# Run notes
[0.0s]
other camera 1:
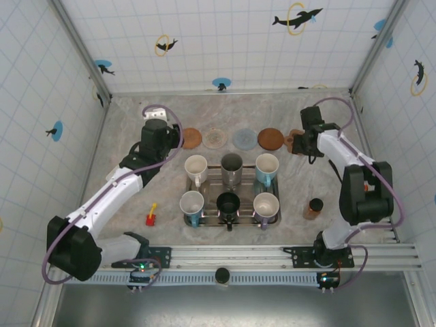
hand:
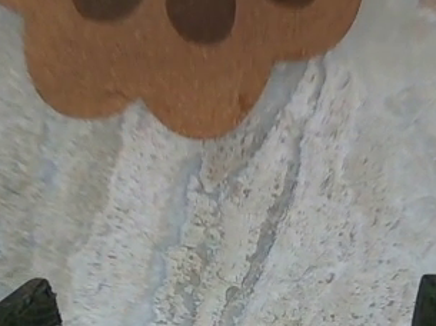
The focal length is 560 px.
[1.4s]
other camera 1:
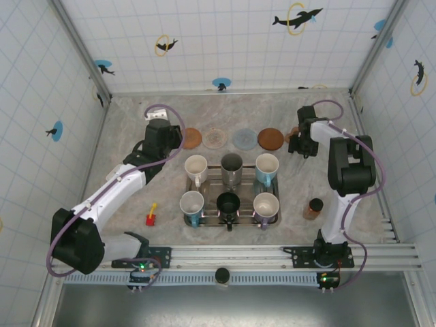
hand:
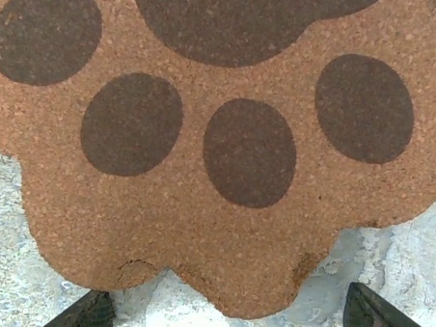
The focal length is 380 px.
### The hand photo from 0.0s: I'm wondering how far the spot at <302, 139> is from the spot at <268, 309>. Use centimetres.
I get 5.4 cm.

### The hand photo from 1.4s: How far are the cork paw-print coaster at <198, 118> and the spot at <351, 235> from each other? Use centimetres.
That's roughly 4.7 cm.

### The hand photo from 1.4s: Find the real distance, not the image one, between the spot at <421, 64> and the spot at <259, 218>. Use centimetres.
Close to 4.8 cm.

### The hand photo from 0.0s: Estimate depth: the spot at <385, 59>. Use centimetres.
Somewhere near 16.9 cm.

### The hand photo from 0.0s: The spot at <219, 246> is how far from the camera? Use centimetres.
17.5 cm.

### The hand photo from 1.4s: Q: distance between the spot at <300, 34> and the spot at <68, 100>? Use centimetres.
It comes to 5.2 cm.

